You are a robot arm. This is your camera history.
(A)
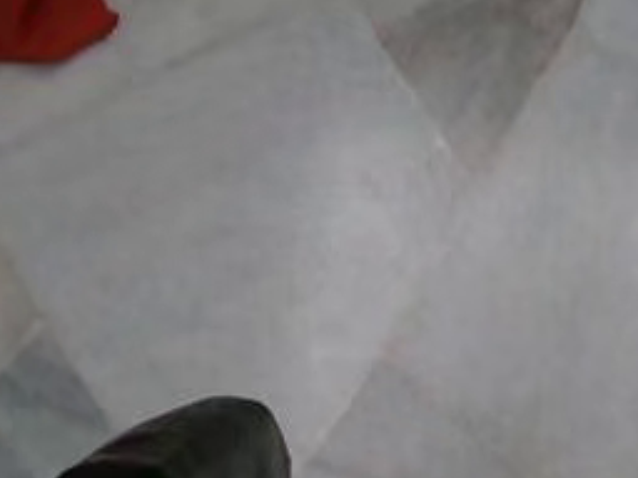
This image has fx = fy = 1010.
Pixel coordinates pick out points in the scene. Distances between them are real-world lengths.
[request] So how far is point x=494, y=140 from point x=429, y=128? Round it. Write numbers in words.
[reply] Four centimetres.
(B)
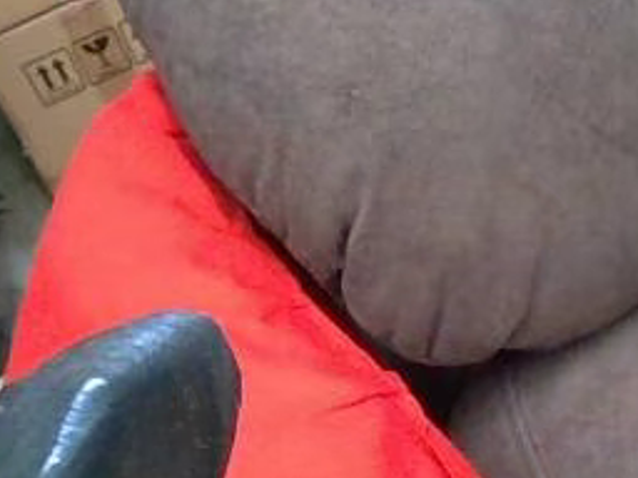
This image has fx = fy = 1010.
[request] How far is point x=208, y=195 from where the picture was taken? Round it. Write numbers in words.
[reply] Thirty-eight centimetres.
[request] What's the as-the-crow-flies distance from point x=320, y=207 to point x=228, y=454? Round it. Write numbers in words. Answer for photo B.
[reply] Twenty-two centimetres.
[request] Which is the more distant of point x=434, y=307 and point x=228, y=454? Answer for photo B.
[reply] Point x=434, y=307.
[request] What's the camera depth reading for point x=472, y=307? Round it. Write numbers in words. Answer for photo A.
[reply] Sixty-six centimetres.
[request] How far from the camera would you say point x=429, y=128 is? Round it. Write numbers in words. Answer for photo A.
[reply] Sixty-eight centimetres.
